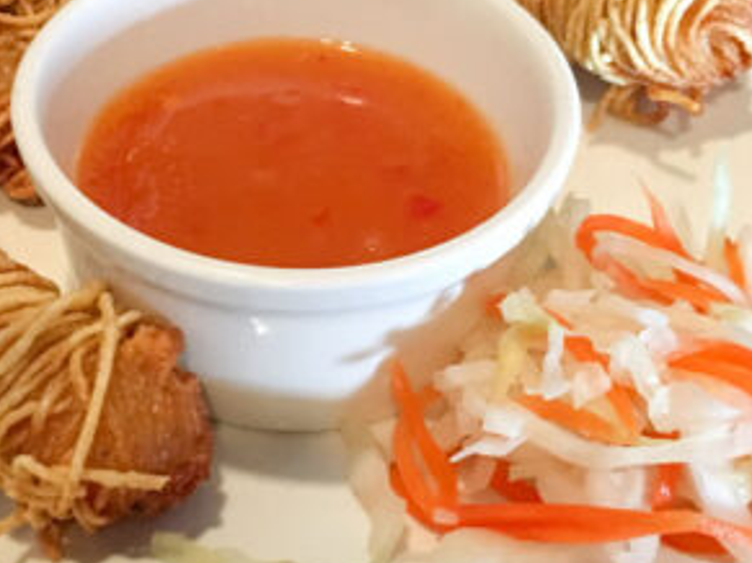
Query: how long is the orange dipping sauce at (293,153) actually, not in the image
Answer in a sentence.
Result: The maximum extent of the orange dipping sauce at (293,153) is roughly 2.6 inches.
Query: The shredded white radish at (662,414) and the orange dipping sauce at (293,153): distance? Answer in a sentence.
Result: From the shredded white radish at (662,414) to the orange dipping sauce at (293,153) it is 2.7 inches.
